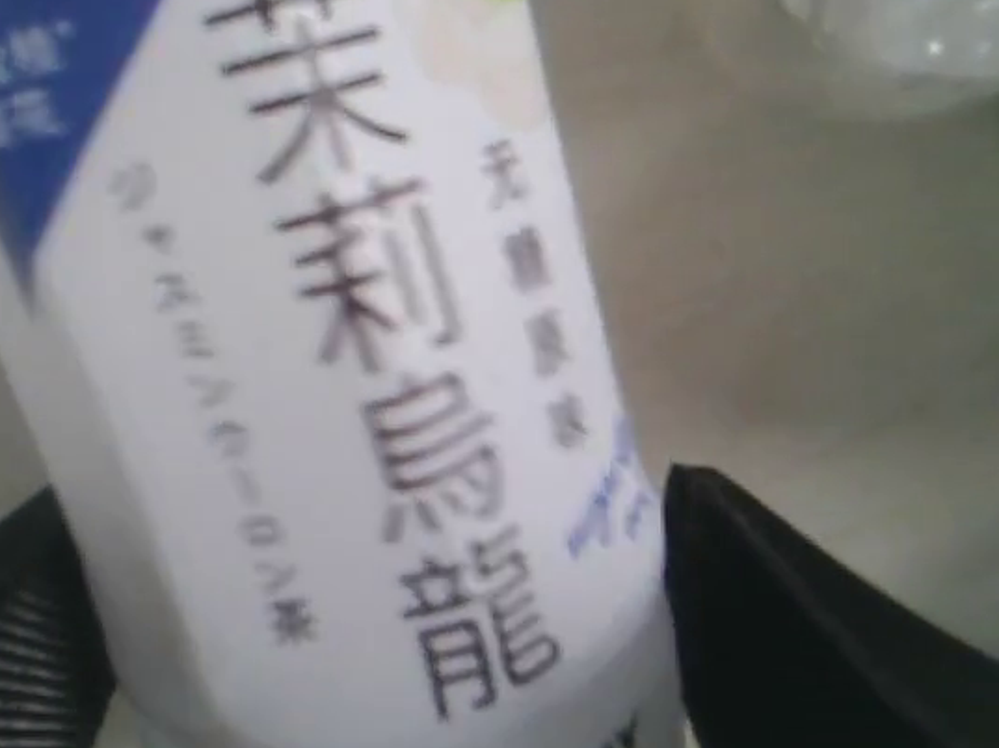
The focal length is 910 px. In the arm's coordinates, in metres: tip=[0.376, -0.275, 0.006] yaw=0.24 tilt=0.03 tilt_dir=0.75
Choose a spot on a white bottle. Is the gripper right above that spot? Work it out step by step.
White bottle: at (237, 147)
Where the gripper would land: (405, 432)
Error right in the picture ~ -0.015 m
Error up in the picture ~ 0.057 m
Picture right, in the arm's axes = (cos(yaw), sin(yaw)) = (cos(0.24), sin(0.24)) = (0.971, 0.238)
Picture up, in the arm's axes = (-sin(yaw), cos(yaw)) = (-0.238, 0.971)
Move = error right * picture right + error up * picture up = -0.015 * (0.971, 0.238) + 0.057 * (-0.238, 0.971) = (-0.028, 0.052) m
Target = tip + move = (0.376, -0.275) + (-0.028, 0.052) = (0.348, -0.223) m
Distance to move = sqrt((-0.028)**2 + 0.052**2) = 0.059 m
Lined up (within 0.02 m)? 0.059 >= 0.02, so no
